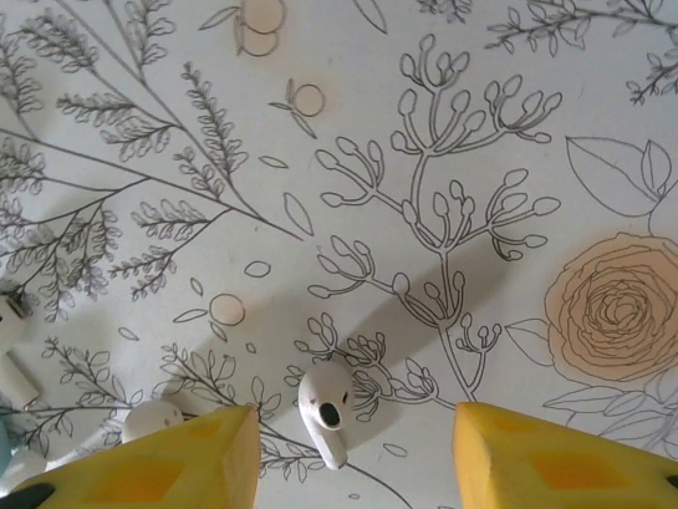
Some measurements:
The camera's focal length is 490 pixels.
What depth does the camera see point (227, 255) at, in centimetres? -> That's 11.8 centimetres.
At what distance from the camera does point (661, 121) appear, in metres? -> Point (661, 121) sits about 0.101 metres away.
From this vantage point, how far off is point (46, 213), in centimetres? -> About 11.9 centimetres from the camera.
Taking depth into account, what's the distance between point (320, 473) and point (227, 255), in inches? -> It's about 2.6 inches.
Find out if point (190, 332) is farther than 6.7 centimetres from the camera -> yes
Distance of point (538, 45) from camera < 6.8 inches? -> yes
